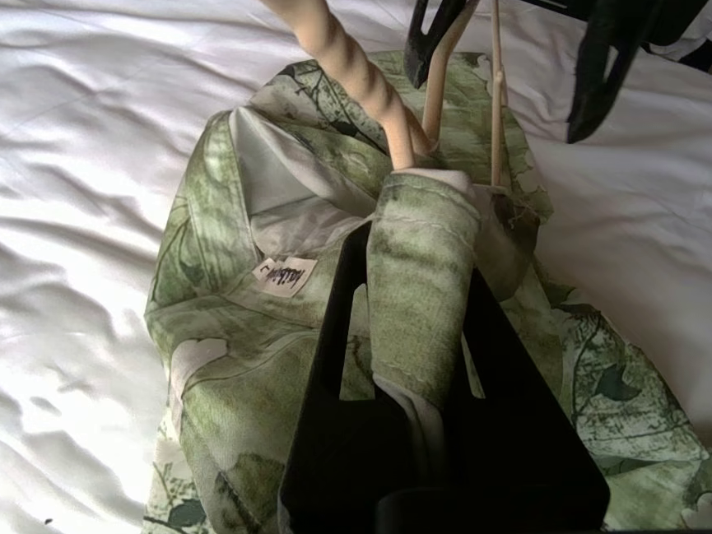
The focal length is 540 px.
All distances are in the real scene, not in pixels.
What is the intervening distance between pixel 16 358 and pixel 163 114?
0.606 feet

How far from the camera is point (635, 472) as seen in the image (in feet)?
0.968

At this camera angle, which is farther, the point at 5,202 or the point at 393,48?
the point at 393,48

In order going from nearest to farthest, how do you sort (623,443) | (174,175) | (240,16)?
1. (623,443)
2. (174,175)
3. (240,16)

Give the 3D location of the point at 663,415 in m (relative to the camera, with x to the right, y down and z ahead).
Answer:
(0.163, 0.079, 0.283)

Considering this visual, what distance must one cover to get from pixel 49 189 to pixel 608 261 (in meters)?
0.386

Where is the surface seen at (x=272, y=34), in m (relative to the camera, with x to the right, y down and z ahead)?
(-0.068, -0.186, 0.425)

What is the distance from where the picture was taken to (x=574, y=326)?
0.284 meters

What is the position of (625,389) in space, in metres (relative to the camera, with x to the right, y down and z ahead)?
(0.141, 0.065, 0.281)

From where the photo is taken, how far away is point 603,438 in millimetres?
285

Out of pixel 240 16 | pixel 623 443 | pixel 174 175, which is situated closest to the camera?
pixel 623 443

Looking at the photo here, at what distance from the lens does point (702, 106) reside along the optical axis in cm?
45.3

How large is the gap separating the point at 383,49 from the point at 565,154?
0.168m

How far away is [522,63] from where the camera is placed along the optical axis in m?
0.447

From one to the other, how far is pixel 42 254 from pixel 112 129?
98 mm

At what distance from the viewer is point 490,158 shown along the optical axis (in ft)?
1.270

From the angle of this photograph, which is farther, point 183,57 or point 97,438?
point 183,57

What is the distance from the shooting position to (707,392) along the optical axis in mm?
352

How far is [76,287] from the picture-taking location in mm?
317

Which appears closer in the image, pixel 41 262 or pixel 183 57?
pixel 41 262

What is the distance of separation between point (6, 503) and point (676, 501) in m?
0.362

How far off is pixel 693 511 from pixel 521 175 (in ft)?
0.747

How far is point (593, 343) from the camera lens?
0.281 meters
